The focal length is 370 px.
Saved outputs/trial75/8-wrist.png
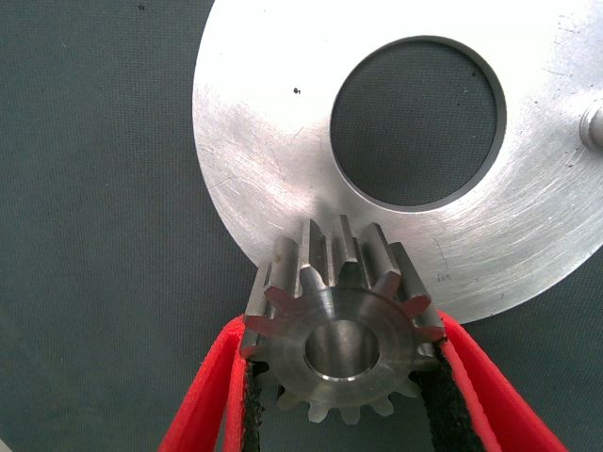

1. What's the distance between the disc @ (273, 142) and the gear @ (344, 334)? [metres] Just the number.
0.063
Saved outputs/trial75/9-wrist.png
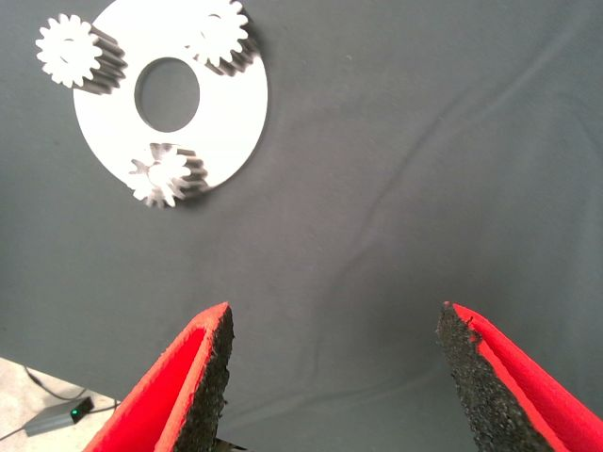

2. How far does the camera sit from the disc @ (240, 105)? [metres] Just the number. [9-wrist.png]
0.238
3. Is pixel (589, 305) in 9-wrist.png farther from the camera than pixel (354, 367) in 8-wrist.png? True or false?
true
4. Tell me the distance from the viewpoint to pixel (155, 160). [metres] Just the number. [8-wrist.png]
0.123
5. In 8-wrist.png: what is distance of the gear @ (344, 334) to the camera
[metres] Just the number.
0.075
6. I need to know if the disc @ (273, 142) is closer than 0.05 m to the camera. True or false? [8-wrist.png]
false
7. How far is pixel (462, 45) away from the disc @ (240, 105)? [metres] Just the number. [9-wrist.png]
0.145
